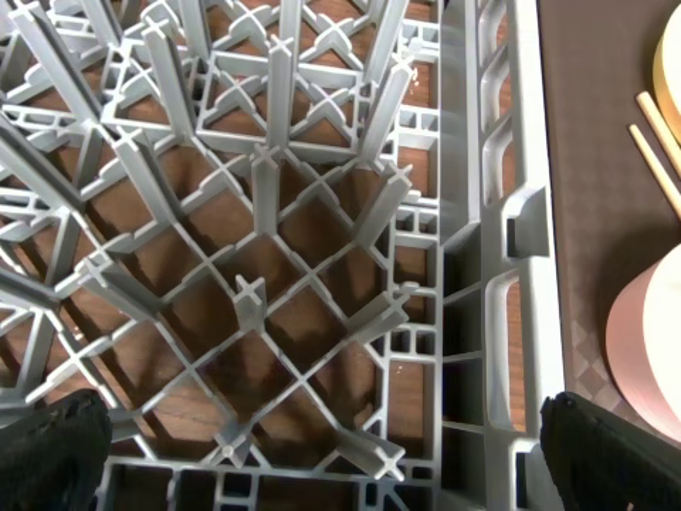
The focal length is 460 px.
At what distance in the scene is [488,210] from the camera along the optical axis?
0.217 m

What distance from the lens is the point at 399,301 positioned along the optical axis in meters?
0.167

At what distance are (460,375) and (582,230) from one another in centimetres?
13.3

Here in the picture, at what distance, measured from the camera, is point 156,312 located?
233 millimetres

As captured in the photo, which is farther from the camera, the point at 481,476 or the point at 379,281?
the point at 379,281

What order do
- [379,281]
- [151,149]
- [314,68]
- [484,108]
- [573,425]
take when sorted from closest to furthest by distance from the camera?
[573,425], [151,149], [484,108], [379,281], [314,68]

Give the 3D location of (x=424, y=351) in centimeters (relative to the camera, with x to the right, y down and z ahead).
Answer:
(4.6, 5.2, 25.4)

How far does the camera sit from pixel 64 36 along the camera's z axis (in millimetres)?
267

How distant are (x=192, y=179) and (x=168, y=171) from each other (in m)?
0.015

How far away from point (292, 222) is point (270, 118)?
0.194 feet

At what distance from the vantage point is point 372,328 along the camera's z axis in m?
0.192

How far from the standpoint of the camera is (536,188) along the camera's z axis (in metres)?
0.188

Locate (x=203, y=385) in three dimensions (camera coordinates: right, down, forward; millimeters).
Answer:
(-68, 65, 226)

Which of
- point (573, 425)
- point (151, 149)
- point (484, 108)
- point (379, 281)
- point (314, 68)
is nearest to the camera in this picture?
point (573, 425)

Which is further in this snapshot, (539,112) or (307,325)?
(307,325)

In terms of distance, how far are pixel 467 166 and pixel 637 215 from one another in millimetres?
143

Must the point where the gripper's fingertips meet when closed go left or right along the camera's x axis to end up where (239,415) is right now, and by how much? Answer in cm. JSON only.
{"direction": "left", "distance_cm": 4.7}

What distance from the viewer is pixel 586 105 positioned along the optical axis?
32.3cm

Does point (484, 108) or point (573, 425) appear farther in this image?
point (484, 108)

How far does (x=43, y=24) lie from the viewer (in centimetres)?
18.9

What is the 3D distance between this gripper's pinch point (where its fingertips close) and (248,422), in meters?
0.138

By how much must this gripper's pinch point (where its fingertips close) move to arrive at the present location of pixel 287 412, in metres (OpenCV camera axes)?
(-0.023, 0.047, 0.142)

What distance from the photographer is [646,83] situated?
0.337 metres

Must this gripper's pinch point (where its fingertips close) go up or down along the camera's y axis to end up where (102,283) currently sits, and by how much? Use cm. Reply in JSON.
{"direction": "up", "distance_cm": 2.4}

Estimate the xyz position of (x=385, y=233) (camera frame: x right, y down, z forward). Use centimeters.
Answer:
(2.5, -1.2, 26.4)

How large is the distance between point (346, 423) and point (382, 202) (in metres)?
0.120

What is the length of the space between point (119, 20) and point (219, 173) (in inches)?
5.09
